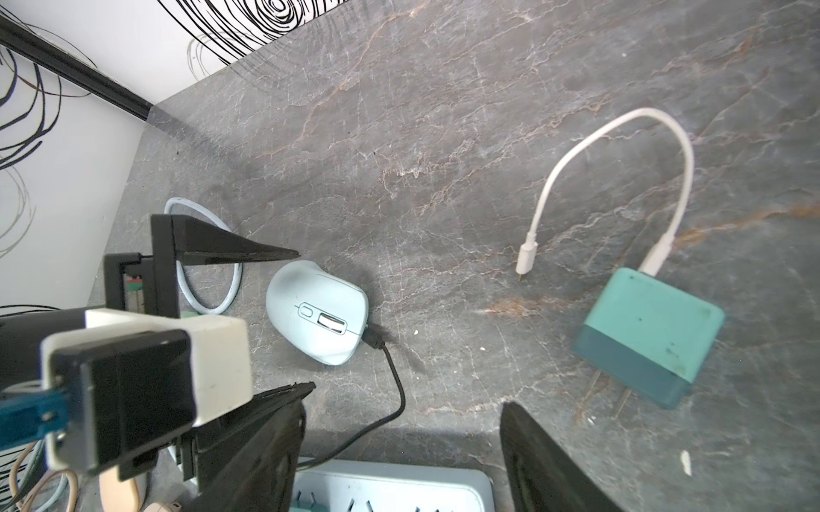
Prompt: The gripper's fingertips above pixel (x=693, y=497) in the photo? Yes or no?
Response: Yes.

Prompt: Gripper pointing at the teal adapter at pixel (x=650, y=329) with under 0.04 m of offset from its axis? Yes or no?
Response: No.

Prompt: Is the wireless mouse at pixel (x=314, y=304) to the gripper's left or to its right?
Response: left

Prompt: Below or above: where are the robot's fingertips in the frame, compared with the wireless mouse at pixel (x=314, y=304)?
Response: Below.

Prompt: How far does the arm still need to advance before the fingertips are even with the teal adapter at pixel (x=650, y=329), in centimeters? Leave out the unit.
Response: 3.7

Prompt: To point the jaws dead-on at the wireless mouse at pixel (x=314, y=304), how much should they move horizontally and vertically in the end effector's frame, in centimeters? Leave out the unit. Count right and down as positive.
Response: [-6.5, 3.7]

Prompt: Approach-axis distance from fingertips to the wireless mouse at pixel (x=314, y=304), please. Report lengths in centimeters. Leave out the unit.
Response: 11.0

